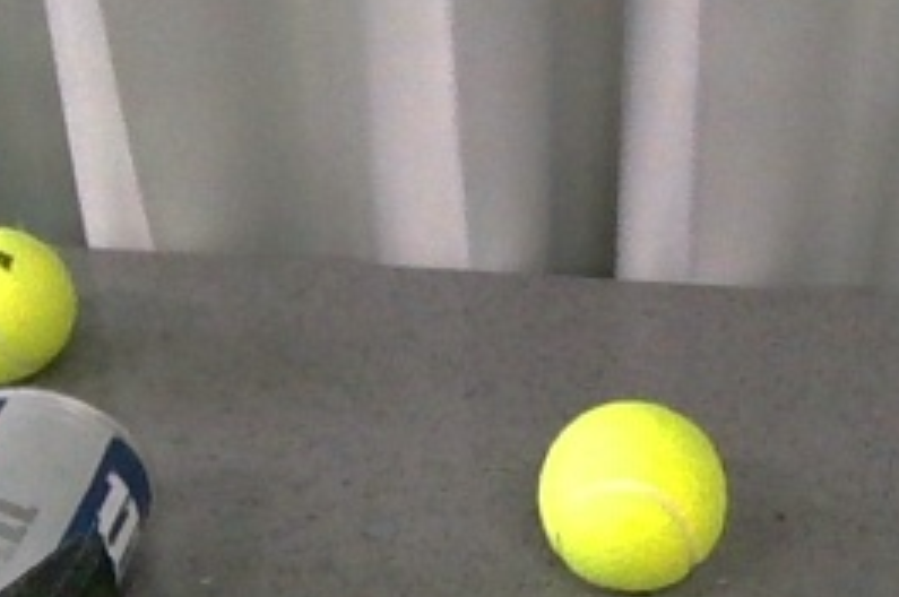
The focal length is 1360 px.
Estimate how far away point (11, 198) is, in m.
0.76
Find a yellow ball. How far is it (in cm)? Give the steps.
Pixel: (636, 496)
Edge pixels: (634, 401), (634, 591)
Size in pixels = 591 - 401 = 190 px
Real size ≈ 6.7 cm
Distance = focal length * real size / size in pixels = 1360 * 6.7 / 190 = 48.0 cm
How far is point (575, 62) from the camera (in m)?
0.67
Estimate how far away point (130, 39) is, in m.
0.65
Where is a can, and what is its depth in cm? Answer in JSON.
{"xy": [32, 473], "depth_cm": 44.4}
